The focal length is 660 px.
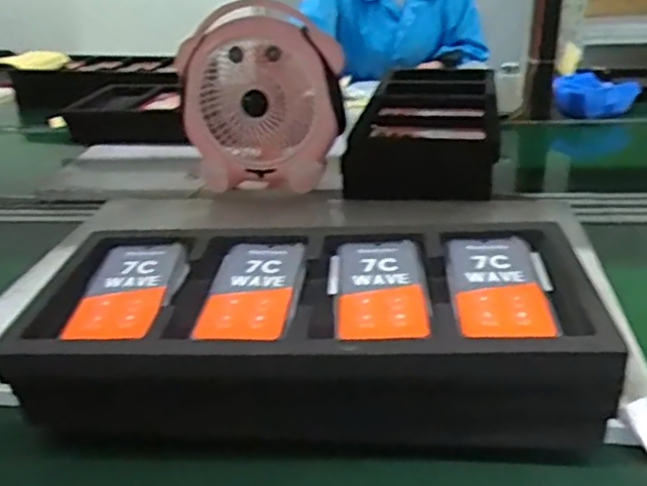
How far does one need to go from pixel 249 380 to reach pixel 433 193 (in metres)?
0.553

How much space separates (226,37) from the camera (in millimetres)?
940

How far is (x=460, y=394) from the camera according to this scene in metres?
0.510

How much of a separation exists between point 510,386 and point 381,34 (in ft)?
4.527

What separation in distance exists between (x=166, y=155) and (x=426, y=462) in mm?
862

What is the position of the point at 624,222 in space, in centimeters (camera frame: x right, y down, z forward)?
(42.6, -2.9, 94.0)

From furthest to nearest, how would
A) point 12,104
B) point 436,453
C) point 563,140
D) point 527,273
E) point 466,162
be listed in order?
point 12,104
point 563,140
point 466,162
point 527,273
point 436,453

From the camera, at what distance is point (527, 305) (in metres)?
0.554

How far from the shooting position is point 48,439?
0.574 m

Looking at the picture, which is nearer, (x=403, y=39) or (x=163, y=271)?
(x=163, y=271)

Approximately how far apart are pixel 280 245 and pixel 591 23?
2074mm

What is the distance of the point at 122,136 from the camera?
4.360ft

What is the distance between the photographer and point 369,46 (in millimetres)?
1735

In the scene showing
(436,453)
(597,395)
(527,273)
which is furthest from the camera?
(527,273)

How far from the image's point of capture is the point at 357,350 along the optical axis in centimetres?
49.7

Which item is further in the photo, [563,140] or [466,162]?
[563,140]

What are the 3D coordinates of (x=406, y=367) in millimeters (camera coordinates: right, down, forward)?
(62, 93, 494)

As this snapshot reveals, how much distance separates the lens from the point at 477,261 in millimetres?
617

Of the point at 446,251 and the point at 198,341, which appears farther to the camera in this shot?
the point at 446,251

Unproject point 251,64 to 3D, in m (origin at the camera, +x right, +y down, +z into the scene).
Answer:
(-0.104, -0.259, 0.962)

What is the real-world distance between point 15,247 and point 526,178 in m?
0.995

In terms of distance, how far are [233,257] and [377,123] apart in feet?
1.597

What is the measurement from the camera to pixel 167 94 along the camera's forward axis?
4.619ft
